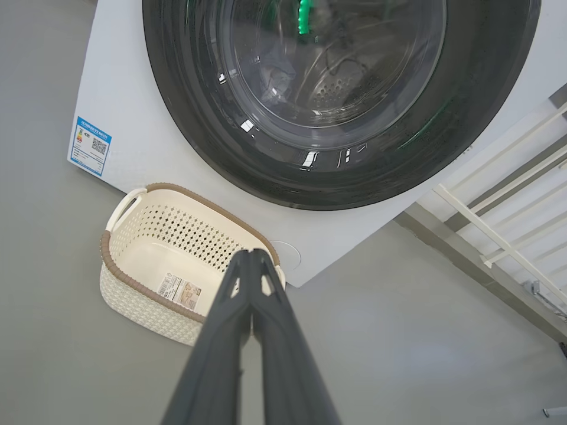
The Euclidean distance from the basket at (142,295) to point (43,133) measures 45.1 centimeters.
The real-world distance between the white railing at (531,236) and point (45,303) is approximately 179.0 centimeters.
The white railing at (531,236) lies at roughly 138.8 centimeters from the camera.
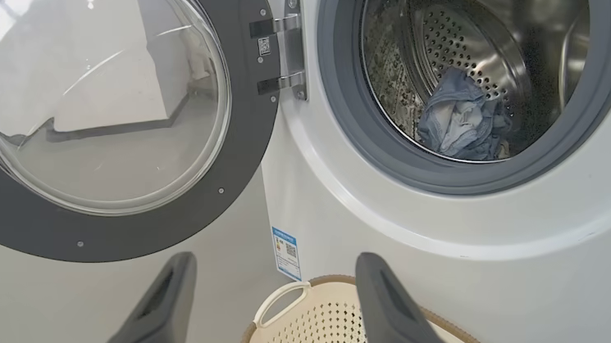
The Euclidean distance from the steel perforated drum at (476,11) to point (417,38) measures 9.5 centimeters.
The real-world distance between point (98,293) and point (88,17) is approximately 60.3 centimeters.
The steel perforated drum at (476,11) lies at roughly 67.6 centimeters from the camera.
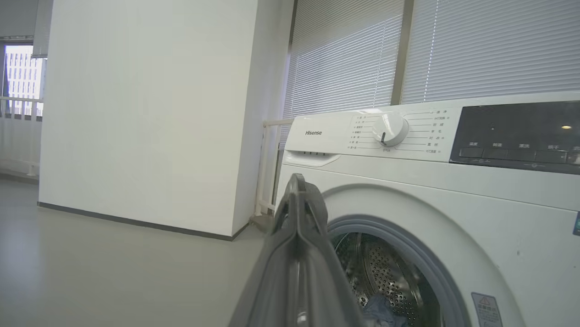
The Euclidean distance from point (229,240) to the washing machine at (454,194) measures 155.9 centimeters.
The real-world distance between point (189,121) and point (202,229) is approximately 77.2 centimeters.
The washing machine at (454,194) lies at roughly 27.1 centimeters from the camera.
